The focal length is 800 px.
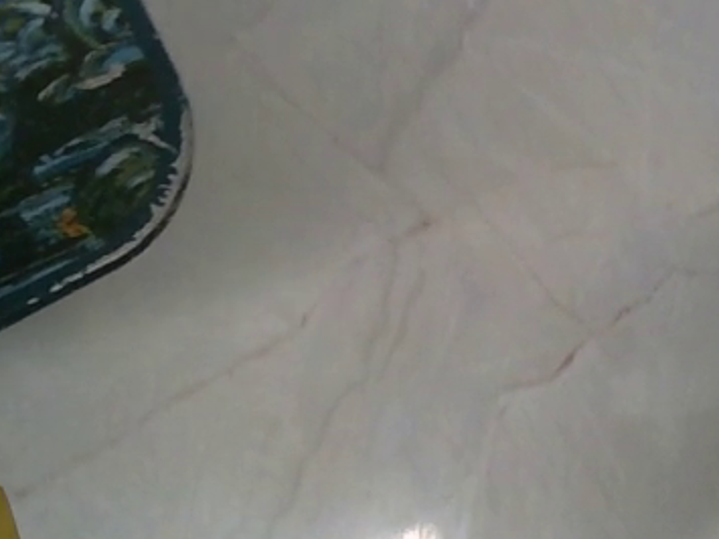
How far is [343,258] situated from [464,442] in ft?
0.174

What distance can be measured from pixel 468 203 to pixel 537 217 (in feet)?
0.069

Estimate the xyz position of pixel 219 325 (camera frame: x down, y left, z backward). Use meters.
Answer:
(0.011, 0.027, -0.159)

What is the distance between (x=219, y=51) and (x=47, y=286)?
5.6cm

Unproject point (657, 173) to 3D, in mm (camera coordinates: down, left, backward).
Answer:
(-27, -82, -214)

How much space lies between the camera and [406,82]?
17.7 centimetres

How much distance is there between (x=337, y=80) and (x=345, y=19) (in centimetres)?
1.4

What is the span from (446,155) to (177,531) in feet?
0.320

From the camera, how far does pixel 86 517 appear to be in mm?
148

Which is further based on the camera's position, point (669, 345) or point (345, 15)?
point (669, 345)

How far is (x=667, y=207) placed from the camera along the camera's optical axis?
0.710 feet

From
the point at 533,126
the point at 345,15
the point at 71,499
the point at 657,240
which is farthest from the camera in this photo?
the point at 657,240

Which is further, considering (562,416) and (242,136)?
(562,416)

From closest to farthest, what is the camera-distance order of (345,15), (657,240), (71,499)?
1. (71,499)
2. (345,15)
3. (657,240)

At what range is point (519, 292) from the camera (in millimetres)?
193

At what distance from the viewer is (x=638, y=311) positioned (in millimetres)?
212

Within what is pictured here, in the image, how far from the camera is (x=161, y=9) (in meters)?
0.152

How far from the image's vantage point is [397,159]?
17.6cm

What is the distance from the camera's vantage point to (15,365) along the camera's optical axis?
142 millimetres

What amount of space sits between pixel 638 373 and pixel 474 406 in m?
0.054

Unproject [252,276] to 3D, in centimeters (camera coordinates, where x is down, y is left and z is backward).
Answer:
(0.1, 2.1, -16.2)

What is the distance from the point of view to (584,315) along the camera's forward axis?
7.97 inches

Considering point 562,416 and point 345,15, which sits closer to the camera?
point 345,15
